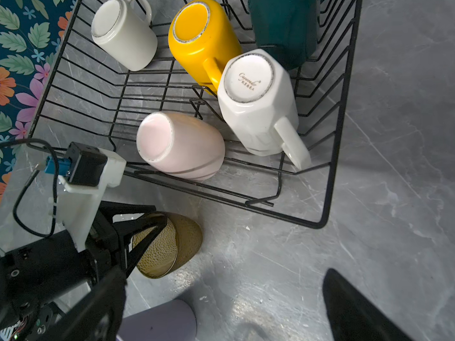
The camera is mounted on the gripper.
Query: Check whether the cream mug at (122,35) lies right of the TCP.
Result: no
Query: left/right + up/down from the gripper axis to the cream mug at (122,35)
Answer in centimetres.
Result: Aligning the claw with the cream mug at (122,35) in the gripper's frame takes 16.0 cm to the left and 10.0 cm up.
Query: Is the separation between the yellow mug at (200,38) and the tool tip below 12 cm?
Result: no
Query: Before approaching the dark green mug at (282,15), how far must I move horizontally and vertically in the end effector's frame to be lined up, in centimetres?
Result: The in-plane displacement from the gripper axis to the dark green mug at (282,15) amounts to 6.5 cm to the right and 11.2 cm up.
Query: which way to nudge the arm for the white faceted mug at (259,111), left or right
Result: I'm going with right.
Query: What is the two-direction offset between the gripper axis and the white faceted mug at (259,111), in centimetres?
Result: Go 3.5 cm to the right and 3.8 cm up.
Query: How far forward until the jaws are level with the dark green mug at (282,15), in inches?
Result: 7.9 in in the pointing direction.
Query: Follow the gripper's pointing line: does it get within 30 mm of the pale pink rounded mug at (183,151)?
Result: no
